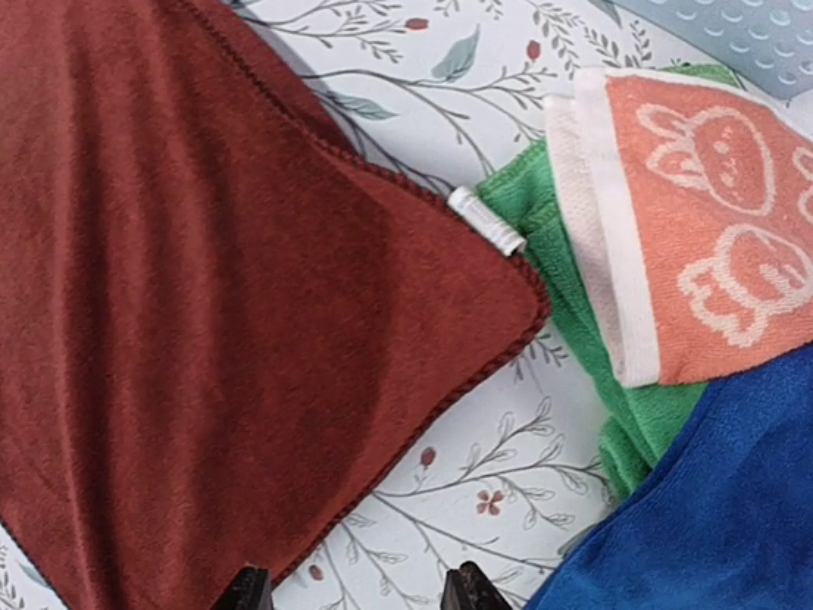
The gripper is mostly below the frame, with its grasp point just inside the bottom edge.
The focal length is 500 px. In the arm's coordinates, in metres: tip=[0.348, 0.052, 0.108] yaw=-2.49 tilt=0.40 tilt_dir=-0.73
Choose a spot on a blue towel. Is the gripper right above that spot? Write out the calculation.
Blue towel: pixel (699, 572)
Spot straight below the gripper: (373, 465)
Gap right in the picture: about 0.119 m
Gap up in the picture: about -0.040 m
Picture right, in the arm's axes = (cos(yaw), sin(yaw)) = (cos(-2.49), sin(-2.49)) = (-0.795, -0.606)
Picture up, in the arm's axes = (-sin(yaw), cos(yaw)) = (0.606, -0.795)
Move = gap right * picture right + gap up * picture up = 0.119 * (-0.795, -0.606) + (-0.040) * (0.606, -0.795) = (-0.119, -0.040) m
New position = tip + move = (0.348, 0.052) + (-0.119, -0.040) = (0.229, 0.012) m
Length of the move = sqrt((-0.119)^2 + (-0.040)^2) = 0.126 m
Lined up (within 0.02 m)? 0.126 >= 0.02, so no
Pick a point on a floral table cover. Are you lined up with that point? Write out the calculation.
Floral table cover: pixel (434, 72)
Spot straight below the gripper: (373, 465)
Gap right in the picture: about 0.029 m
Gap up in the picture: about 0.152 m
Picture right, in the arm's axes = (cos(yaw), sin(yaw)) = (cos(-2.49), sin(-2.49)) = (-0.795, -0.606)
Picture up, in the arm's axes = (-sin(yaw), cos(yaw)) = (0.606, -0.795)
Move = gap right * picture right + gap up * picture up = 0.029 * (-0.795, -0.606) + 0.152 * (0.606, -0.795) = (0.069, -0.138) m
New position = tip + move = (0.348, 0.052) + (0.069, -0.138) = (0.417, -0.086) m
Length of the move = sqrt(0.069^2 + (-0.138)^2) = 0.154 m
Lined up (within 0.02 m)? 0.154 >= 0.02, so no
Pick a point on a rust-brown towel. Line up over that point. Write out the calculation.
Rust-brown towel: pixel (177, 325)
Spot straight below the gripper: (373, 465)
Gap right in the picture: about -0.078 m
Gap up in the picture: about 0.052 m
Picture right, in the arm's axes = (cos(yaw), sin(yaw)) = (cos(-2.49), sin(-2.49)) = (-0.795, -0.606)
Picture up, in the arm's axes = (-sin(yaw), cos(yaw)) = (0.606, -0.795)
Move = gap right * picture right + gap up * picture up = -0.078 * (-0.795, -0.606) + 0.052 * (0.606, -0.795) = (0.094, 0.006) m
New position = tip + move = (0.348, 0.052) + (0.094, 0.006) = (0.442, 0.058) m
Length of the move = sqrt(0.094^2 + 0.006^2) = 0.094 m
Lined up before the move (within 0.02 m)? 0.094 >= 0.02, so no
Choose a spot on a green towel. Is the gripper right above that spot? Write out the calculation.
Green towel: pixel (647, 415)
Spot straight below the gripper: (373, 465)
Gap right in the picture: about 0.098 m
Gap up in the picture: about 0.017 m
Picture right, in the arm's axes = (cos(yaw), sin(yaw)) = (cos(-2.49), sin(-2.49)) = (-0.795, -0.606)
Picture up, in the arm's axes = (-sin(yaw), cos(yaw)) = (0.606, -0.795)
Move = gap right * picture right + gap up * picture up = 0.098 * (-0.795, -0.606) + 0.017 * (0.606, -0.795) = (-0.068, -0.073) m
New position = tip + move = (0.348, 0.052) + (-0.068, -0.073) = (0.280, -0.021) m
Length of the move = sqrt((-0.068)^2 + (-0.073)^2) = 0.100 m
Lined up (within 0.02 m)? 0.100 >= 0.02, so no
